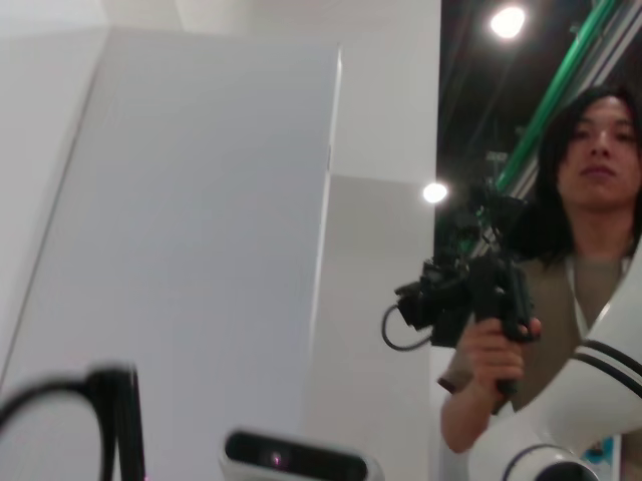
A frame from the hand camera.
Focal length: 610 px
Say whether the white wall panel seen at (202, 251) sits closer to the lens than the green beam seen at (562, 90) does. yes
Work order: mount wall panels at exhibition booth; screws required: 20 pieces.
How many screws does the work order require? The work order requires 20 screws.
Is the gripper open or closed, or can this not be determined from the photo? It cannot be determined
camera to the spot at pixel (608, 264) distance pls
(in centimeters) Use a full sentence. The camera depth at the spot at pixel (608, 264) is 103.0 cm.
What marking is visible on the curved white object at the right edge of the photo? Black stripes
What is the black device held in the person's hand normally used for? Filming or taking photographs
